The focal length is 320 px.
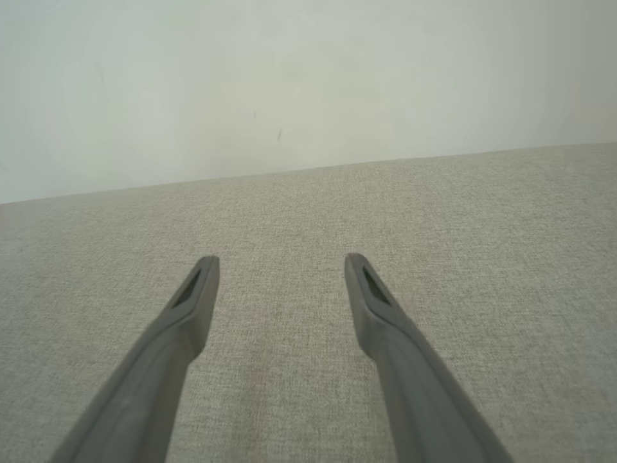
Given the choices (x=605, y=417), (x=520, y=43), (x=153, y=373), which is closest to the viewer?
(x=153, y=373)

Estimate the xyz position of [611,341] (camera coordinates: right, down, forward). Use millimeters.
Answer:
(129, 46, 131)

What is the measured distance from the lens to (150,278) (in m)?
0.206

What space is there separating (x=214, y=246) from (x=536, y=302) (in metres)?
0.197

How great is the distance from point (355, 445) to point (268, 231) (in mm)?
156

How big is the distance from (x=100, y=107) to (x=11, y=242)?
12.42 inches

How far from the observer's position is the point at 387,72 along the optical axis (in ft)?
1.469

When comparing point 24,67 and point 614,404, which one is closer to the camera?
point 614,404

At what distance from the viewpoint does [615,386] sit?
11.6 cm

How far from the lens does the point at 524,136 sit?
0.466m

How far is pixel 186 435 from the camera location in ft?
0.395

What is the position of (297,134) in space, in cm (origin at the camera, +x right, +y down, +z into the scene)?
(-1.8, -15.0, 50.2)

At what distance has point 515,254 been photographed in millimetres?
182

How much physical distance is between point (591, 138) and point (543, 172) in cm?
28.8

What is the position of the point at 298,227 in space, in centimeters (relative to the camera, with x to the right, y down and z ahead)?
(-0.8, -0.3, 23.6)

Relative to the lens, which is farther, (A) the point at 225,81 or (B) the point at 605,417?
(A) the point at 225,81

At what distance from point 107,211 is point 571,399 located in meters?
0.383

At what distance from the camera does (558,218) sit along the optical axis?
206mm

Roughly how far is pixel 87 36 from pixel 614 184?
0.650 meters

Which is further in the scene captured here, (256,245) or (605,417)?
(256,245)

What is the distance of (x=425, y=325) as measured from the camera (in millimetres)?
149

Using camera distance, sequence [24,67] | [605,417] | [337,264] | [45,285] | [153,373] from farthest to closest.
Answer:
[24,67], [45,285], [337,264], [605,417], [153,373]

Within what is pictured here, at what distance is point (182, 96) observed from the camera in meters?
0.491
